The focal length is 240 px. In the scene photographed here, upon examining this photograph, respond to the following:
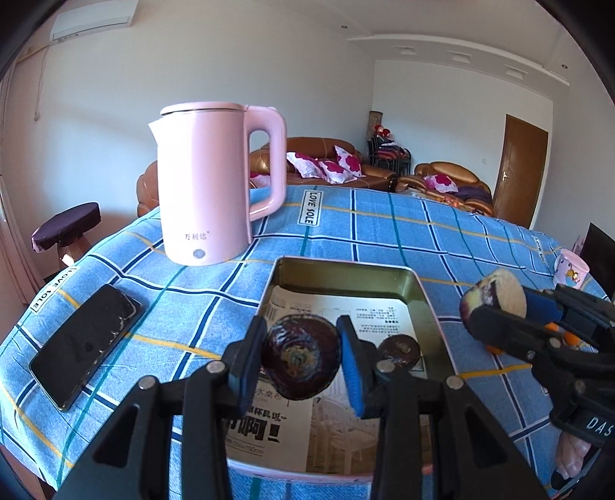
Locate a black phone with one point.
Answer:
[87,344]

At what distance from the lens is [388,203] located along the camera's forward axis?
1.427ft

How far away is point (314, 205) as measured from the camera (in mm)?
424

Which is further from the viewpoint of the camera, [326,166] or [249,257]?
[326,166]

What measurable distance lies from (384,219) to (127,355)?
432mm

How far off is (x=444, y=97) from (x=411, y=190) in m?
2.15

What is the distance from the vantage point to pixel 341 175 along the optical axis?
8.084 ft

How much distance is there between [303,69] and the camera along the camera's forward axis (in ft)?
7.65

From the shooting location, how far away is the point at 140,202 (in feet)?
4.91

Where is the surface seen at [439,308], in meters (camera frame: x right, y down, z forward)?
(0.168, 0.055, 0.247)

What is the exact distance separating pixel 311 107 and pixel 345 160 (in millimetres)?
925

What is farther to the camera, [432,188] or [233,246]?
[432,188]

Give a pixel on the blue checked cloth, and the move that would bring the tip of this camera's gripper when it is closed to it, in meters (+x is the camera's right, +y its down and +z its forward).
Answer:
(384, 231), offset (0.147, -0.090, 0.258)

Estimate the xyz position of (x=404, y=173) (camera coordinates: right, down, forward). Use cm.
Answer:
(182.8, -158.8, 365.6)

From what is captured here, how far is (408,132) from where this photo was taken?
3.53m

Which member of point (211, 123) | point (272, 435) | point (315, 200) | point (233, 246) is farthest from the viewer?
point (315, 200)

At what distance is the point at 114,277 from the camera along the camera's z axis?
9.28 inches

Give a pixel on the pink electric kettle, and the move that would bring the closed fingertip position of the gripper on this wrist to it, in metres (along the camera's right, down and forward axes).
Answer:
(215, 185), offset (-0.107, -0.133, 0.140)

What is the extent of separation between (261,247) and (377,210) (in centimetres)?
22.9

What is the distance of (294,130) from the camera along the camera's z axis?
2.71 m
